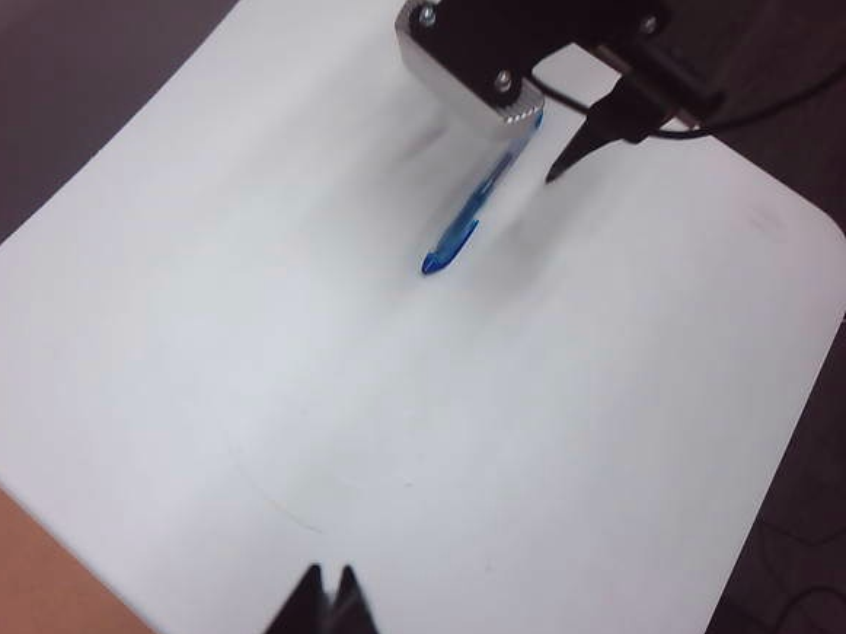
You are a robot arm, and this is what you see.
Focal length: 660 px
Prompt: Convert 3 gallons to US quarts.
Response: 3 US gallons is equal to 12 US quarts.

Prompt: Along the approach direction, how far must the gripper still advance to reach the point @ (2, 589)?
Response: Approximately 5.8 inches

Prompt: I need the approach-axis distance from the fingertips to the pen @ (469, 217).
Response: Approximately 13.1 inches

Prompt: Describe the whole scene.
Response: A blue pen lies on a white tabletop with rounded corners. Part of a robot arm or gripper, with dark and silvery parts, screws and a cable, reaches in from the top right. The area around the table is dark, with a brownish-orange patch at the lower left.

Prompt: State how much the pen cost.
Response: Can't tell from the photo.

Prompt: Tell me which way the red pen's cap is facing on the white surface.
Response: The pen is blue, not red.

Prompt: Sideways, where's the pen @ (469, 217) compared to the fingertips?
Response: 2.1 inches to the right

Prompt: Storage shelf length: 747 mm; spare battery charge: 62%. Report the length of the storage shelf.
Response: 747 mm

